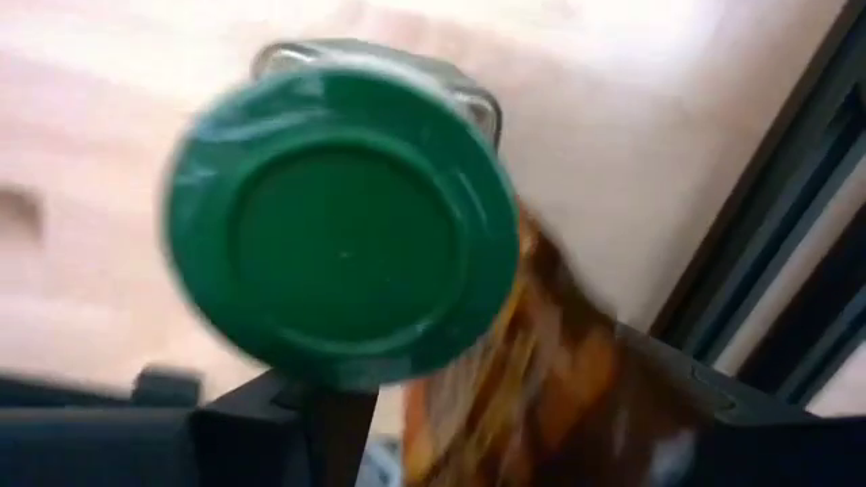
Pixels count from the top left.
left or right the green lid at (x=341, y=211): Left.
